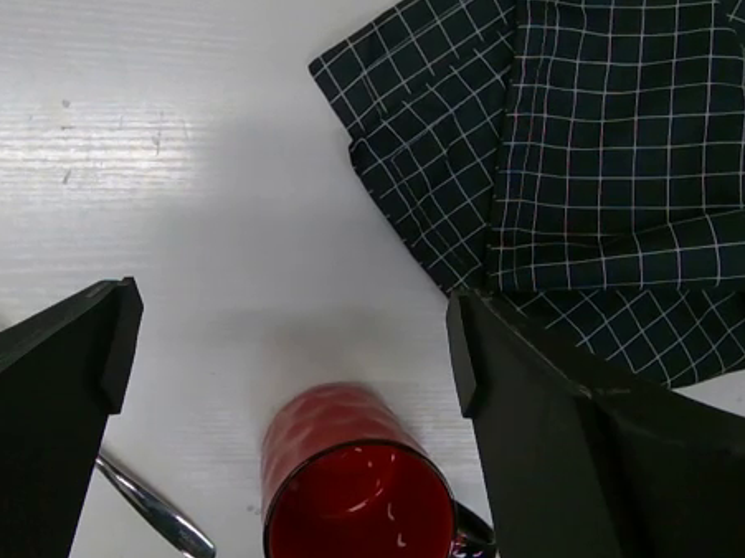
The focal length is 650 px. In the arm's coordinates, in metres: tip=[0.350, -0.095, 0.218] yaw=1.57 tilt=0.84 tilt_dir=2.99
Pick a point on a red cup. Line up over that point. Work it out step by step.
Red cup: pixel (365, 525)
Going straight down, the gripper lands at: (242, 236)
Gap right in the picture: about 0.065 m
Gap up in the picture: about -0.155 m
Picture right, in the arm's axes = (cos(yaw), sin(yaw)) = (cos(1.57), sin(1.57)) = (0.001, 1.000)
Picture up, in the arm's axes = (-sin(yaw), cos(yaw)) = (-1.000, 0.001)
Move = gap right * picture right + gap up * picture up = 0.065 * (0.001, 1.000) + (-0.155) * (-1.000, 0.001) = (0.155, 0.065) m
New position = tip + move = (0.350, -0.095) + (0.155, 0.065) = (0.505, -0.030) m
Length of the move = sqrt(0.155^2 + 0.065^2) = 0.168 m
Already lined up (within 0.02 m)? 0.168 >= 0.02, so no
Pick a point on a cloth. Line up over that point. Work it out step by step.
Cloth: pixel (555, 113)
Going straight down, the gripper lands at: (242, 236)
Gap right in the picture: about 0.174 m
Gap up in the picture: about 0.070 m
Picture right, in the arm's axes = (cos(yaw), sin(yaw)) = (cos(1.57), sin(1.57)) = (0.001, 1.000)
Picture up, in the arm's axes = (-sin(yaw), cos(yaw)) = (-1.000, 0.001)
Move = gap right * picture right + gap up * picture up = 0.174 * (0.001, 1.000) + 0.070 * (-1.000, 0.001) = (-0.070, 0.174) m
New position = tip + move = (0.350, -0.095) + (-0.070, 0.174) = (0.280, 0.079) m
Length of the move = sqrt((-0.070)^2 + 0.174^2) = 0.188 m
Already lined up (within 0.02 m)? 0.188 >= 0.02, so no
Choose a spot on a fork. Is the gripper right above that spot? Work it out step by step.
Fork: pixel (152, 505)
Going straight down, the gripper lands at: (242, 236)
Gap right in the picture: about -0.049 m
Gap up in the picture: about -0.150 m
Picture right, in the arm's axes = (cos(yaw), sin(yaw)) = (cos(1.57), sin(1.57)) = (0.001, 1.000)
Picture up, in the arm's axes = (-sin(yaw), cos(yaw)) = (-1.000, 0.001)
Move = gap right * picture right + gap up * picture up = -0.049 * (0.001, 1.000) + (-0.150) * (-1.000, 0.001) = (0.150, -0.049) m
New position = tip + move = (0.350, -0.095) + (0.150, -0.049) = (0.500, -0.144) m
Length of the move = sqrt(0.150^2 + (-0.049)^2) = 0.158 m
Lined up (within 0.02 m)? 0.158 >= 0.02, so no
